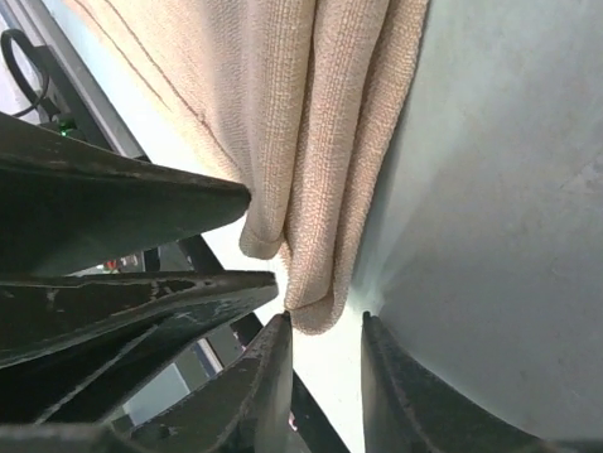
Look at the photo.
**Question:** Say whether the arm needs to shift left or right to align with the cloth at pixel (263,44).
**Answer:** That's left.

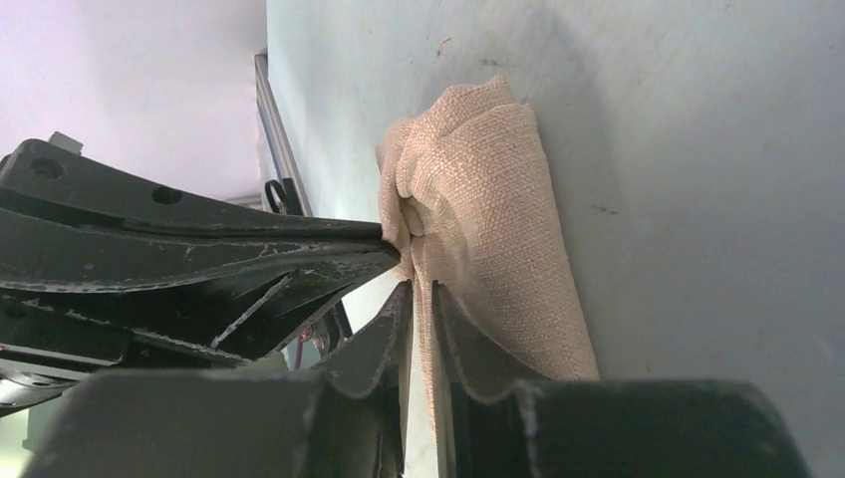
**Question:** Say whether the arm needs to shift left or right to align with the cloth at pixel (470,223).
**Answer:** That's right.

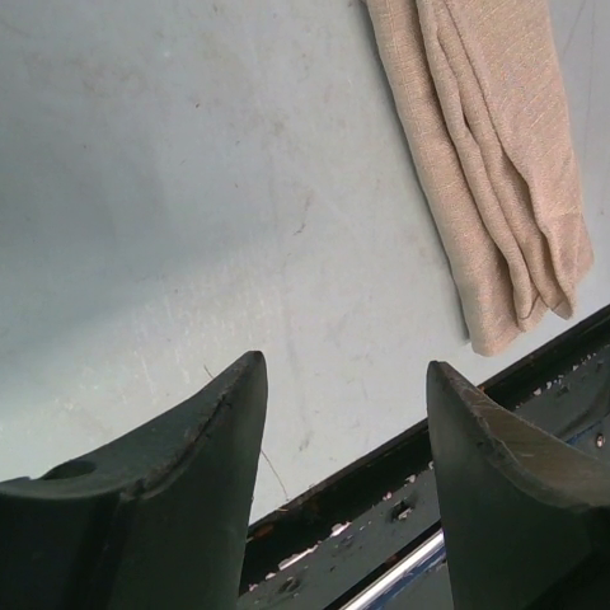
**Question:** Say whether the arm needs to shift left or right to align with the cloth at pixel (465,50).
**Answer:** That's right.

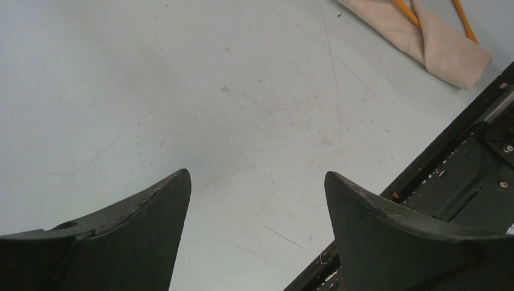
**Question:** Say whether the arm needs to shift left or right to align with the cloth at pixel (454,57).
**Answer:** That's right.

